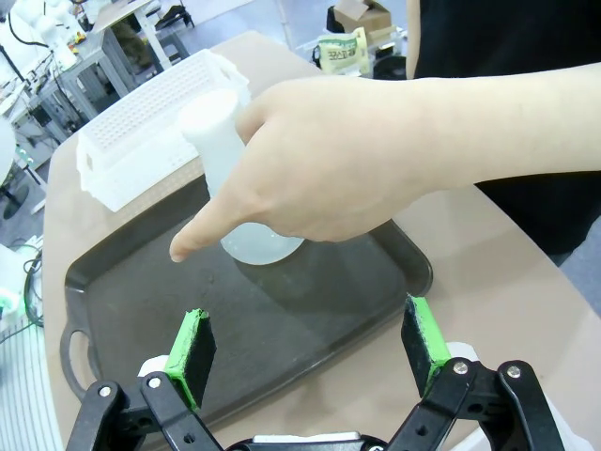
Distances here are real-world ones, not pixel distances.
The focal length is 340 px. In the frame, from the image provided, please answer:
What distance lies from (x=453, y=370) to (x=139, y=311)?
0.37m

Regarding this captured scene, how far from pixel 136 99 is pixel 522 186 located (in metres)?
0.64

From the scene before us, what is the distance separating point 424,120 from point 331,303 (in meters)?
0.23

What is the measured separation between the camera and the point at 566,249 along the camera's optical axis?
0.38 metres

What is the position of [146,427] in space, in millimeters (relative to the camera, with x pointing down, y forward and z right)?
(62, 89, -50)

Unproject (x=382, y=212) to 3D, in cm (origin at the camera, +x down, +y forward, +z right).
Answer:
(-1.0, 16.1, 3.9)

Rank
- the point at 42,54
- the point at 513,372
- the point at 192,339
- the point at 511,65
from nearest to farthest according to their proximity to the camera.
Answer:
the point at 513,372 < the point at 192,339 < the point at 511,65 < the point at 42,54

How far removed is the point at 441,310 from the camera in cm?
30.4

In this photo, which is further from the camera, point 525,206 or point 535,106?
point 525,206

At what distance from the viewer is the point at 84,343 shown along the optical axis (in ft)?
1.19

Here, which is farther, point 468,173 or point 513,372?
point 468,173

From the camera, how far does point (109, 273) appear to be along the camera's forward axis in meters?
0.41

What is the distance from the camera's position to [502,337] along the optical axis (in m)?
0.27

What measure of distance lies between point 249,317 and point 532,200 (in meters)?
0.35

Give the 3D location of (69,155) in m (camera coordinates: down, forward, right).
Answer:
(-0.181, 0.643, -0.534)

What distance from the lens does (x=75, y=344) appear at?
0.36 meters

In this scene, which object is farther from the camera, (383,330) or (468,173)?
(383,330)

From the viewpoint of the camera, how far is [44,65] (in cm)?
187.8

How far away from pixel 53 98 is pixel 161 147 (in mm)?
2298

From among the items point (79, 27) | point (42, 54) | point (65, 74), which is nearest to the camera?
point (65, 74)

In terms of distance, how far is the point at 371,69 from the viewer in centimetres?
193.7

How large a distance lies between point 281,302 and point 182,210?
19.1cm

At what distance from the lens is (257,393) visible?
0.29 meters
